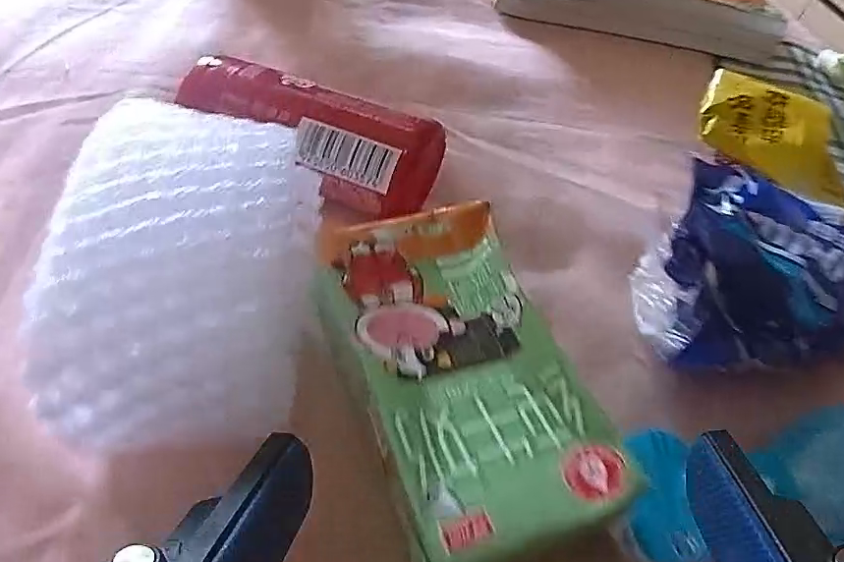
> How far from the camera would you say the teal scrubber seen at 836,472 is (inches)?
Depth: 5.5 inches.
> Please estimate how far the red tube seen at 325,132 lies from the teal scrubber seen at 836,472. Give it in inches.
That's roughly 6.8 inches.
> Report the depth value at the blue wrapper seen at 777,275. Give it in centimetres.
About 13.5 centimetres.
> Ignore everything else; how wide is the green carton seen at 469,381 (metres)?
I'd say 0.043 metres.
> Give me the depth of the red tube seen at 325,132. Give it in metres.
I'd say 0.168 metres.
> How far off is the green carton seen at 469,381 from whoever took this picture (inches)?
Approximately 4.9 inches.
